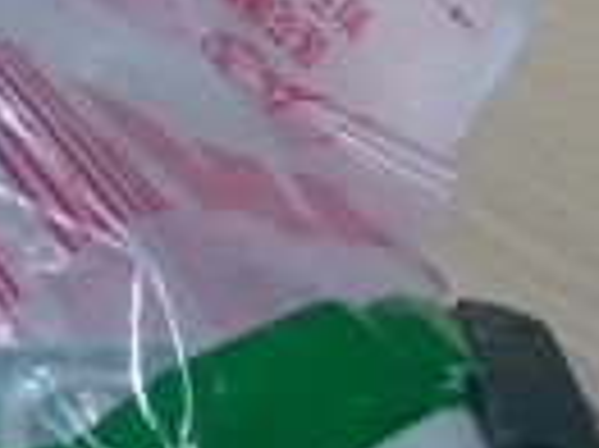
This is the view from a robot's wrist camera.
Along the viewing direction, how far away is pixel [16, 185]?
7.6 cm.
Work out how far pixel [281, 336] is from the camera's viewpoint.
Looks like 7.8 cm.
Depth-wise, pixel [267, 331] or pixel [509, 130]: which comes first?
Going with pixel [267, 331].
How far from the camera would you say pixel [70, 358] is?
Its depth is about 7.1 cm.
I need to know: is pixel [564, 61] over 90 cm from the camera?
No.
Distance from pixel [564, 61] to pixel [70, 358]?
About 30.9 cm.
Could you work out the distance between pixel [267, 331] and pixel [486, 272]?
My estimate is 21.5 cm.
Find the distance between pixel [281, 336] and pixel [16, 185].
2.3 cm or so.
